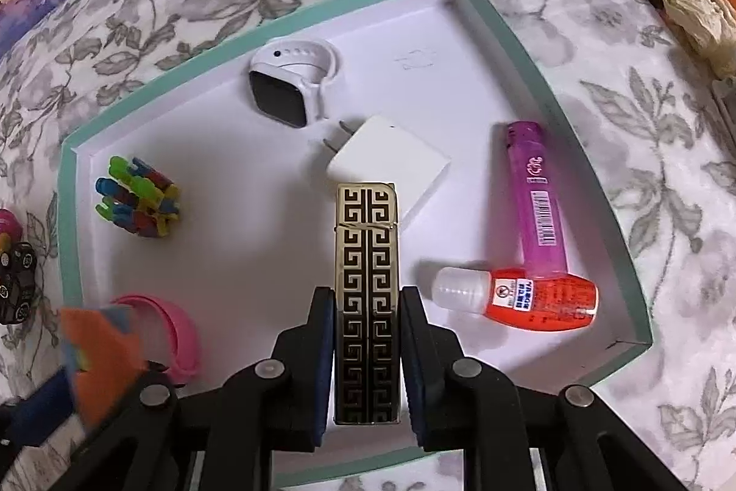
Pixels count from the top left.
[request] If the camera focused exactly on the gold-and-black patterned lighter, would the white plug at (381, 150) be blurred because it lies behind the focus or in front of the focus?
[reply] behind the focus
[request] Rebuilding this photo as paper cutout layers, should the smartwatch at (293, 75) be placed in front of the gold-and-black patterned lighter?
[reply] no
